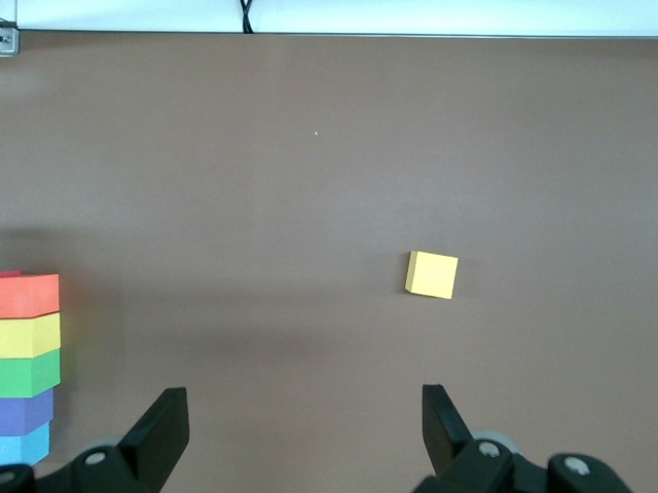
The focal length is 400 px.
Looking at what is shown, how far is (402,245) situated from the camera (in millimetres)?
646

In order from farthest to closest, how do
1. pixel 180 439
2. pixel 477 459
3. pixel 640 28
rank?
pixel 640 28 → pixel 180 439 → pixel 477 459

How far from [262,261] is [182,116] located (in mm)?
275

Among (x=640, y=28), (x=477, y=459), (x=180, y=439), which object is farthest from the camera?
(x=640, y=28)

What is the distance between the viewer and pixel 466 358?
64.4 cm

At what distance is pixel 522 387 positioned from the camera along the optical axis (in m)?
0.641

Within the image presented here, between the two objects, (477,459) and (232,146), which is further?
(232,146)

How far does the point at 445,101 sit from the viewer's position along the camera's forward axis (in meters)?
0.640

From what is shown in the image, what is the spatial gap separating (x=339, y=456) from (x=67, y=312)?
20.38 inches

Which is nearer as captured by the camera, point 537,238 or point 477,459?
point 477,459

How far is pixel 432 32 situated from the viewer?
0.634m

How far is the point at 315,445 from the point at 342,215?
1.256 feet

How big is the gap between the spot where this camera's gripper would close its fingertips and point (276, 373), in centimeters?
52.0

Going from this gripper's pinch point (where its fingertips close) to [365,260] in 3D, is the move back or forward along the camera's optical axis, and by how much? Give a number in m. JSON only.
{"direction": "forward", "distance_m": 0.485}

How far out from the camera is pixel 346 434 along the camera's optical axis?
65.2 centimetres

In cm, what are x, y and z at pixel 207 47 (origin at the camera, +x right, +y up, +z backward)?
(-20.5, 33.2, -65.3)

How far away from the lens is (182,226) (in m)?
0.659

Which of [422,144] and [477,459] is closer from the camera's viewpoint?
[477,459]

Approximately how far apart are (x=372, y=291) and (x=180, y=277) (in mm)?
319

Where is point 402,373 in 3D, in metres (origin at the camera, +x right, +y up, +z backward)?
(0.116, -0.205, -0.648)

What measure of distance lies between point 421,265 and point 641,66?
1.575ft

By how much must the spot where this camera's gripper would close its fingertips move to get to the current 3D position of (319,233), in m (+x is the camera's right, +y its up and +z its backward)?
(-0.009, 0.083, -0.487)

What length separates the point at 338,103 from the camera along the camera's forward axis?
2.121 ft

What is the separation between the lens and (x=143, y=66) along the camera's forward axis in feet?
2.156

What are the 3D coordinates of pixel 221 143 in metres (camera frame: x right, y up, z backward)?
(-0.181, 0.173, -0.654)

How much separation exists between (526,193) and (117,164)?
2.213 feet

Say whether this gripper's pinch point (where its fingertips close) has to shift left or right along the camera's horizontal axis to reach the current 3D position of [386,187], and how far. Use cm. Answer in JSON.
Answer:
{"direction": "right", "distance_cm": 9.9}
